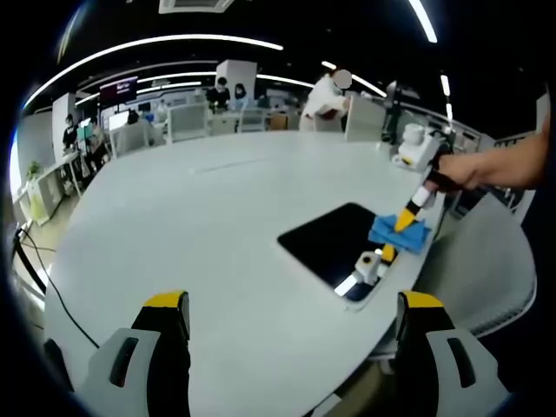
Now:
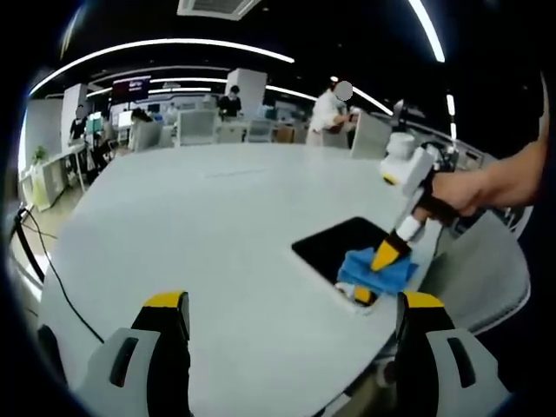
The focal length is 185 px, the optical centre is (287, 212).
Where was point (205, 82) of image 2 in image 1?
[194, 76]
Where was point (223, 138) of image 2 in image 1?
[216, 130]
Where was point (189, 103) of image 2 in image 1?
[180, 99]
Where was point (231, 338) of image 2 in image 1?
[220, 340]
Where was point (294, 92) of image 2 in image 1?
[286, 79]
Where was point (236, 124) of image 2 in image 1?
[228, 115]
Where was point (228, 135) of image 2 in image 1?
[221, 126]
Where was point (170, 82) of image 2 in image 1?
[159, 80]
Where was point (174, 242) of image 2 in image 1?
[163, 244]
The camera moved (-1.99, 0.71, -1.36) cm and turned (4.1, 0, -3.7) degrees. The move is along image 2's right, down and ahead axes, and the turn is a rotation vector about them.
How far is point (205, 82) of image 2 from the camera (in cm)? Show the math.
In image 1: (194, 76)
Lens distortion: too large to triangulate
Depth by eye: about 445.2 cm
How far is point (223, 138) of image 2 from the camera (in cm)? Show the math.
In image 1: (216, 130)
Lens distortion: too large to triangulate
Depth by eye: about 263.9 cm
